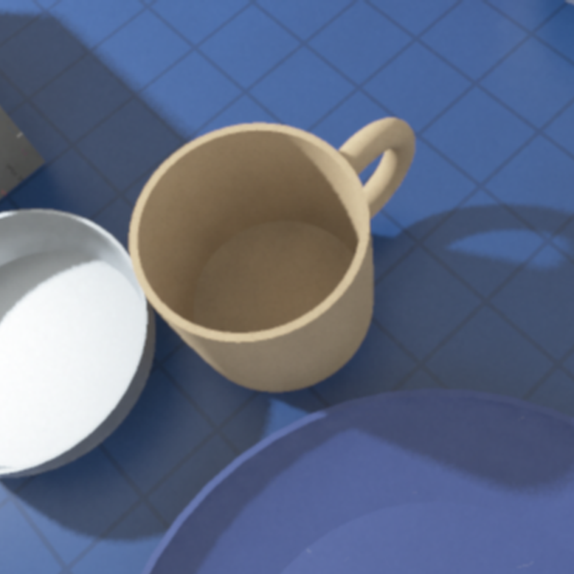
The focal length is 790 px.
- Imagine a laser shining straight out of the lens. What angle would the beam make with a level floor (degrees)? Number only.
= 66
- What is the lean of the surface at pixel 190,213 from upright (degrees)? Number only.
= 2
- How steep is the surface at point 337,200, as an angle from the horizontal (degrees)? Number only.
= 88
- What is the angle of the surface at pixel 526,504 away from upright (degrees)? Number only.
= 79
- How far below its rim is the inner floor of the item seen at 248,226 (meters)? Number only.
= 0.058
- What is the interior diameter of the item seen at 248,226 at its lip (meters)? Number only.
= 0.067
